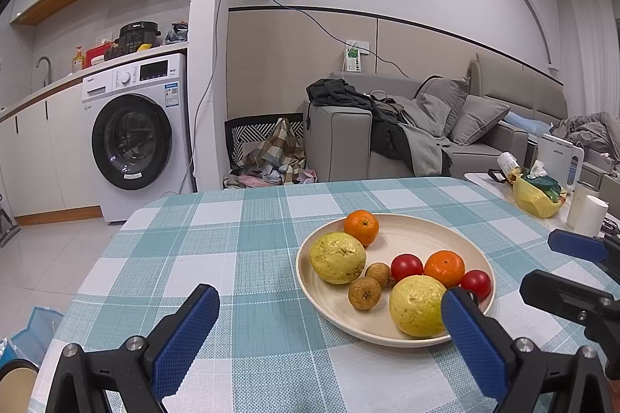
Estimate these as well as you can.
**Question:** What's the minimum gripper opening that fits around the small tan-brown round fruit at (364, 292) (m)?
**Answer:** 0.028 m

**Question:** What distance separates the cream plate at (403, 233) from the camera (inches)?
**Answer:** 12.9 in

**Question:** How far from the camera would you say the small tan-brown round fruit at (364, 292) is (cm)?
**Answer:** 21.0 cm

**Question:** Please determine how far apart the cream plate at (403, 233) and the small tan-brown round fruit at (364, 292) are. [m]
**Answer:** 0.139 m

